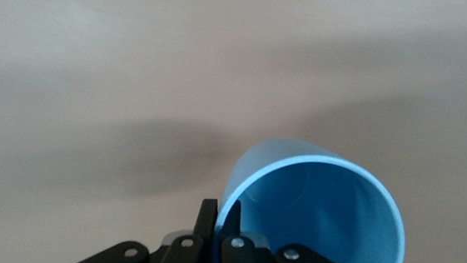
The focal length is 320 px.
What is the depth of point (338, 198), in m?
0.19
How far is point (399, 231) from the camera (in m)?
0.14
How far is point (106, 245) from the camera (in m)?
0.34
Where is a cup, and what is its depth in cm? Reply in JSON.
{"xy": [321, 218], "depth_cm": 20.3}
